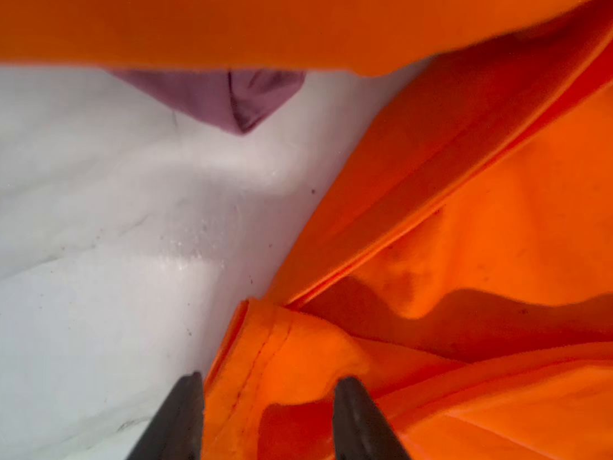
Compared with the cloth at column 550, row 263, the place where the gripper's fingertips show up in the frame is lower.
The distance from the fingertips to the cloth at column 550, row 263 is 0.12 m.
